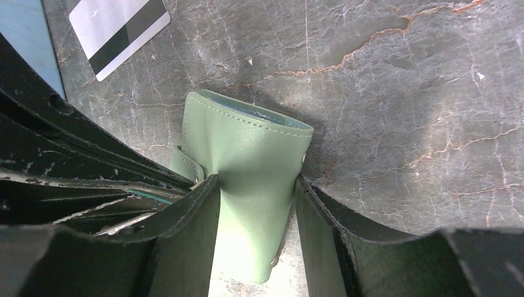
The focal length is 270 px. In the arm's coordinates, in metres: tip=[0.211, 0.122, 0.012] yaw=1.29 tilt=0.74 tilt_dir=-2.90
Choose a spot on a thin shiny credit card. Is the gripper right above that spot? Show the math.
Thin shiny credit card: at (115, 25)
Spot straight below the gripper: (257, 179)
Offset right in the image ≈ -0.115 m
Offset up in the image ≈ 0.091 m
Image right, in the arm's axes = (cos(yaw), sin(yaw)) = (cos(1.29), sin(1.29)) = (0.277, 0.961)
Image up, in the arm's axes = (-sin(yaw), cos(yaw)) = (-0.961, 0.277)
Move = offset right × image right + offset up × image up = -0.115 × (0.277, 0.961) + 0.091 × (-0.961, 0.277) = (-0.119, -0.085) m
Target = tip + move = (0.211, 0.122) + (-0.119, -0.085) = (0.092, 0.037) m
Distance to move = √((-0.119)² + (-0.085)²) = 0.146 m
Lined up (within 0.02 m)? 0.146 ≥ 0.02, so no
